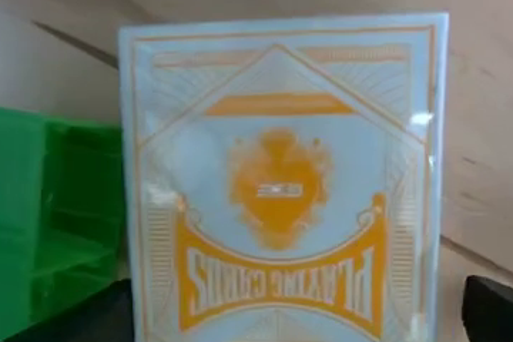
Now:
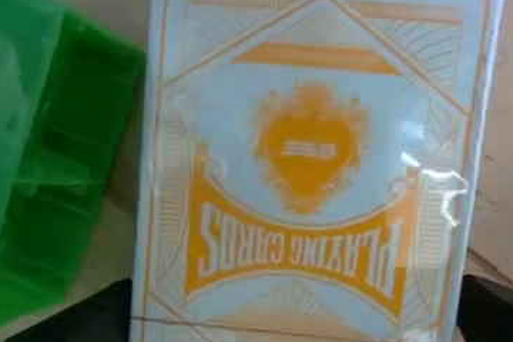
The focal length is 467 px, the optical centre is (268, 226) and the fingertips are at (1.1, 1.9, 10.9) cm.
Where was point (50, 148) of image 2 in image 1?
[61, 229]
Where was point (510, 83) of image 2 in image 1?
[475, 84]
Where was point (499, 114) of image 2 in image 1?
[471, 116]
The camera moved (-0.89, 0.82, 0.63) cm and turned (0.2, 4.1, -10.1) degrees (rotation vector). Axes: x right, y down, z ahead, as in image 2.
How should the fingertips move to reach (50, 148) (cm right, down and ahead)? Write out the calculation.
Match in image 1: (61, 229)
Lens distortion: small
Without the rotation = (61, 229) rotated by (-0.2, -4.1, 10.1) degrees = (22, 190)
Disparity in y = 190 - 148 = 42 px
Pixels from centre = 190 - 226 = -36 px
Depth = (focal length · move down - pixels from centre · move ahead) / disparity = (467 · 0.82 - (-36) · 0.63) / 42 = (382.94 - (-22.68)) / 42 = 405.62 / 42 = 9.7 cm
Right of the camera = (x - centre x) · depth / focal length = (50 - 268) · 9.7 / 467 = -4.5 cm
Down from the camera = (y - centre y) · depth / focal length = (148 - 226) · 9.7 / 467 = -1.6 cm
Offset = (right, down, depth) - fingertips = (-4.5, -1.6, 9.7) - (1.1, 1.9, 10.9) = (-5.6, -3.5, -1.2) cm
Would closing now pinch that exact spot? no
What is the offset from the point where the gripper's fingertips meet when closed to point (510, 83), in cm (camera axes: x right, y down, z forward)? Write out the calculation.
Match in image 1: (475, 84)
Lens distortion: small
Without the rotation = (475, 84) rotated by (-0.2, -4.1, 10.1) degrees = (457, 124)
Disparity in x = 457 - 510 = -53 px
Pixels from centre = 457 - 268 = 189 px
Depth = (focal length · move right - pixels from centre · move ahead) / disparity = (467 · (-0.89) - 189 · 0.63) / (-53) = (-415.63 - 119.07) / (-53) = -534.7 / (-53) = 10.1 cm
Right of the camera = (x - centre x) · depth / focal length = (510 - 268) · 10.1 / 467 = 5.2 cm
Down from the camera = (y - centre y) · depth / focal length = (83 - 226) · 10.1 / 467 = -3.1 cm
Offset = (right, down, depth) - fingertips = (5.2, -3.1, 10.1) - (1.1, 1.9, 10.9) = (4.1, -5.0, -0.8) cm
Would closing now pinch that exact spot? no
